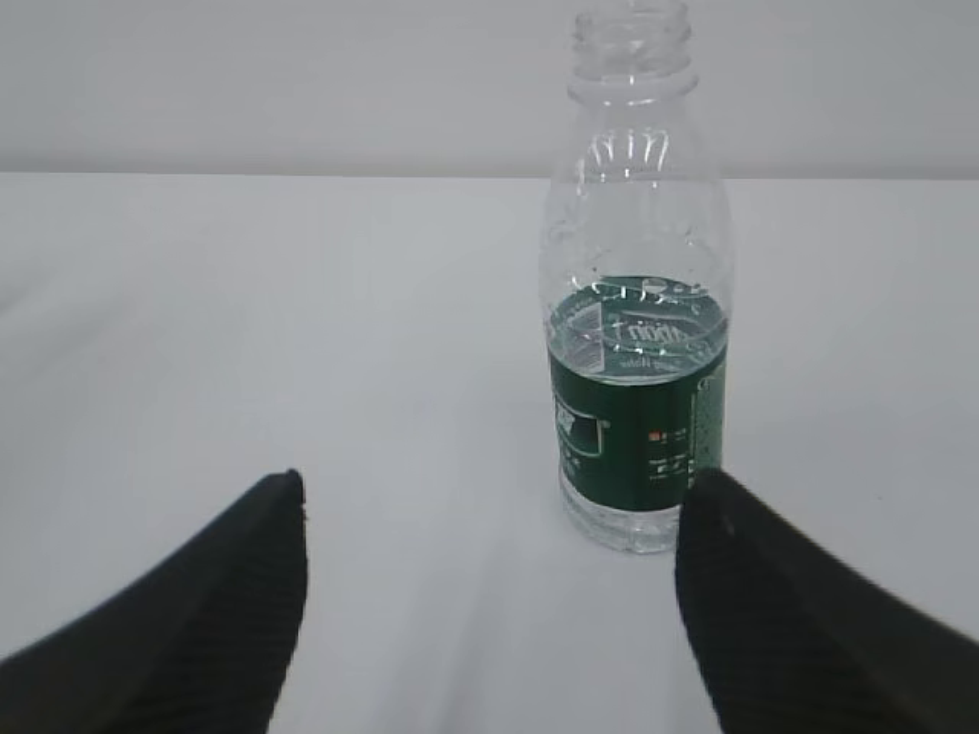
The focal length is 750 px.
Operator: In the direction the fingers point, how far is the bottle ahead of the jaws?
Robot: The approach-axis offset between the TCP and the bottle is 9.7 cm.
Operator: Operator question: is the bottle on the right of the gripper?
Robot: yes
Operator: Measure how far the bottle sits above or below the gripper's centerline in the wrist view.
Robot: In the tool frame, the up-or-down offset from the tool line to the bottle is 0.9 cm up.
